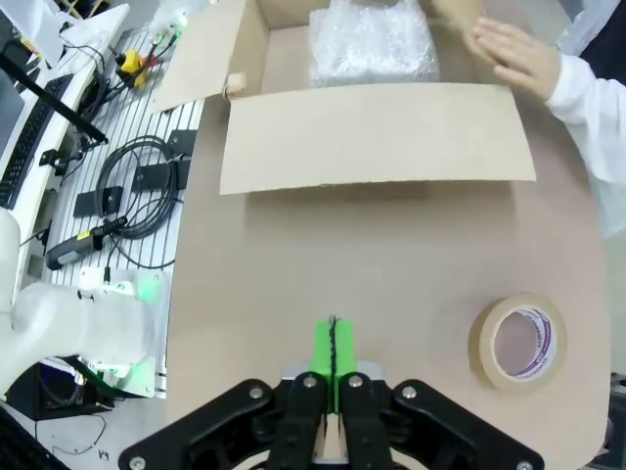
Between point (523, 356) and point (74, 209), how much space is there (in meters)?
0.925

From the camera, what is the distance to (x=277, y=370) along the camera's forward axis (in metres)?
0.399

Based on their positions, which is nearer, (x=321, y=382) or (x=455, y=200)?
(x=321, y=382)

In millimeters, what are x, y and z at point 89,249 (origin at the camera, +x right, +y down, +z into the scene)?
(-477, 11, 639)

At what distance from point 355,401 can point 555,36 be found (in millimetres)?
2367

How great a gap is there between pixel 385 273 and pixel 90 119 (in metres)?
0.845

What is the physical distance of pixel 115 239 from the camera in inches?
26.11

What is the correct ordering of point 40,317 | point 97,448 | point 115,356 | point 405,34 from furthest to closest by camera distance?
point 97,448, point 115,356, point 405,34, point 40,317

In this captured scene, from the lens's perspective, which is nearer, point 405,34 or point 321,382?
point 321,382

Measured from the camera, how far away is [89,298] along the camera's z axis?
465 mm

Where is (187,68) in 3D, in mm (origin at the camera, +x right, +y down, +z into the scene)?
(-182, -254, 438)

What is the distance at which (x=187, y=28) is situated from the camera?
478 millimetres

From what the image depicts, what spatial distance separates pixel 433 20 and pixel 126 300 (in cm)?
74.0

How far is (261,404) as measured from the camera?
9.3cm

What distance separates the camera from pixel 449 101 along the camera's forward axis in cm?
34.1

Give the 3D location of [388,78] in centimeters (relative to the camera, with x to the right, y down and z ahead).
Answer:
(10.0, -21.9, 42.0)

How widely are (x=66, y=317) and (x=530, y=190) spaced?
665 millimetres

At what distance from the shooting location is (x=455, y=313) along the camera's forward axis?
0.383 meters

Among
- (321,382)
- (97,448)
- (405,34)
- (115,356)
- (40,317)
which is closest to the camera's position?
(321,382)

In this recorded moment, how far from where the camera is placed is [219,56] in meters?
0.423

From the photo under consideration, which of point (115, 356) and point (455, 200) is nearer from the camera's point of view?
point (455, 200)

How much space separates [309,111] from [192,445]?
356mm

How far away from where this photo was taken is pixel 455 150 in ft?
1.066
